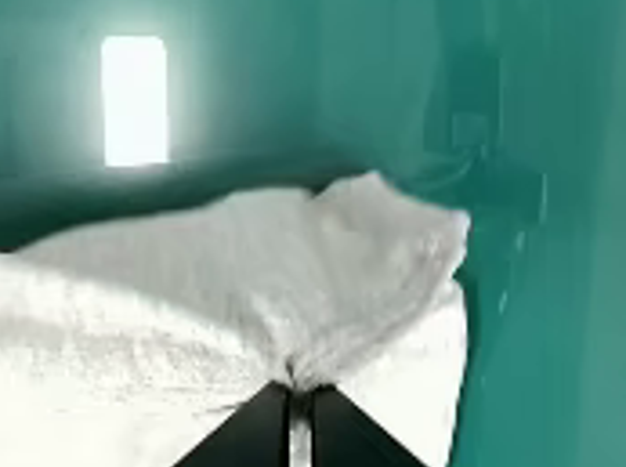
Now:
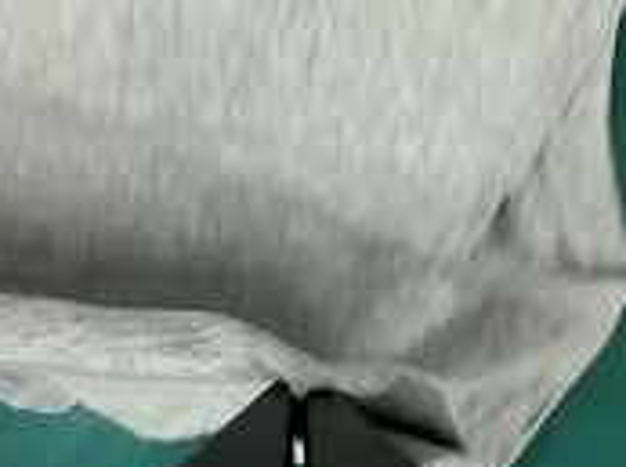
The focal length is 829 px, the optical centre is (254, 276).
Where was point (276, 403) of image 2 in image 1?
on the gripper
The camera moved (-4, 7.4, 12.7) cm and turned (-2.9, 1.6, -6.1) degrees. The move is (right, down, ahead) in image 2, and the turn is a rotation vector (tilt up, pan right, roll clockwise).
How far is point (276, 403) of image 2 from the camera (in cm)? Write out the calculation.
Match in image 1: it moves with the camera, so can't triangulate
Depth by eye ≈ 15.1 cm
